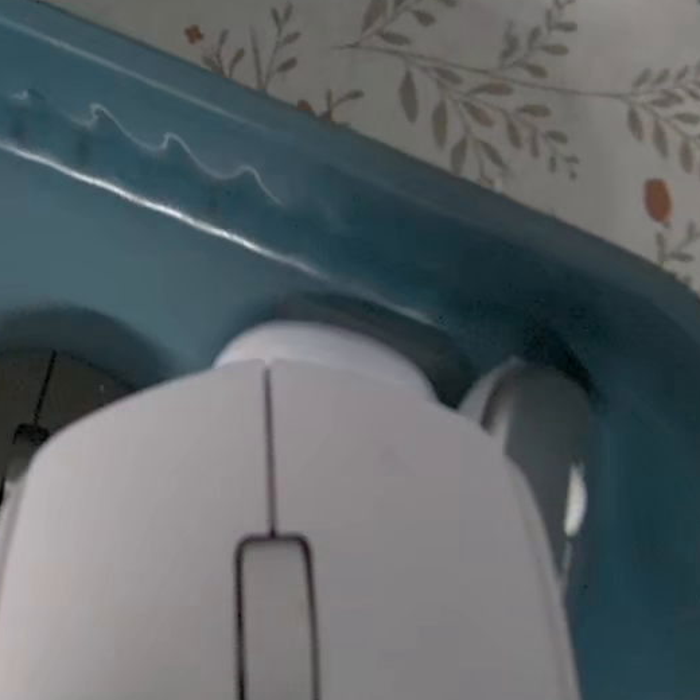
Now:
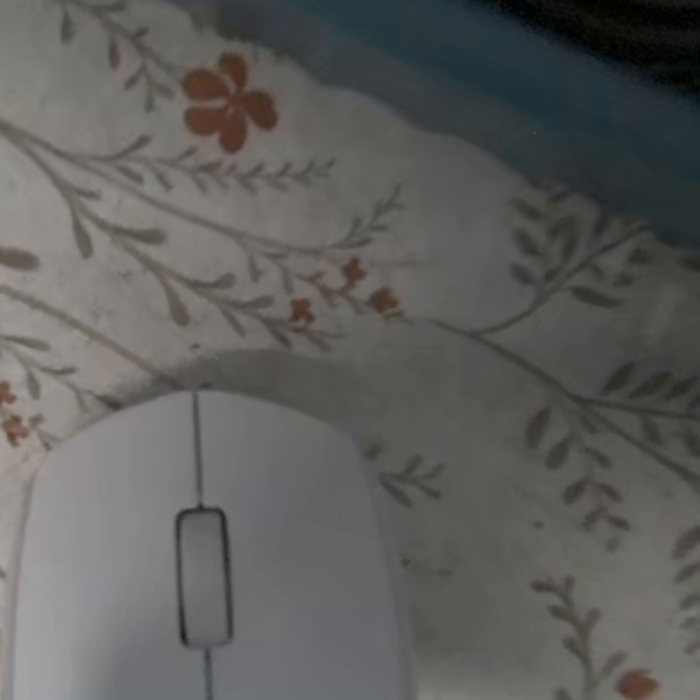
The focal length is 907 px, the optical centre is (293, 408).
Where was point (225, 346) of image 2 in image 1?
out of view
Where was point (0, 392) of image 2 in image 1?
out of view
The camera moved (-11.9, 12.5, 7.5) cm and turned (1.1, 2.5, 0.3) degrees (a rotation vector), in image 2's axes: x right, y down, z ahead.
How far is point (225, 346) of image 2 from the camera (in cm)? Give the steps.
Same point in image 1: out of view, so can't triangulate
Estimated depth: about 14.3 cm
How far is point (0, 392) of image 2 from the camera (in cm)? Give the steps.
Same point in image 1: out of view, so can't triangulate
Estimated depth: about 14.1 cm
